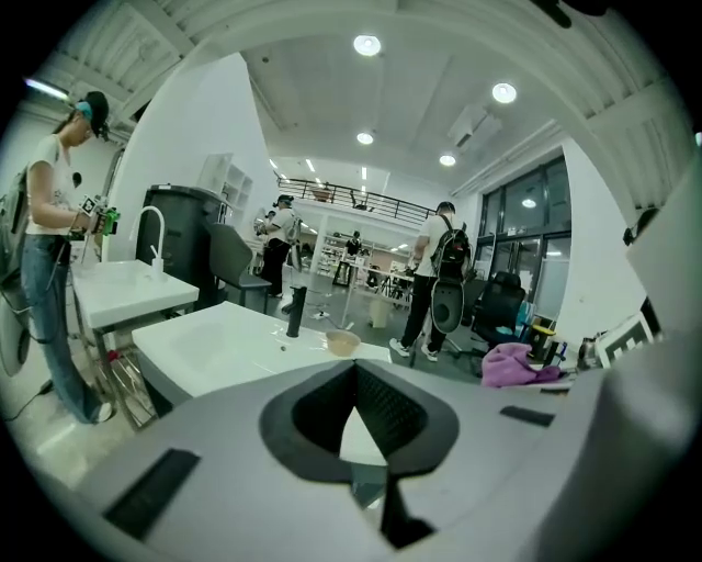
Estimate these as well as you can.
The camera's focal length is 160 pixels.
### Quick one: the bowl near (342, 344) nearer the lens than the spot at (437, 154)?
yes

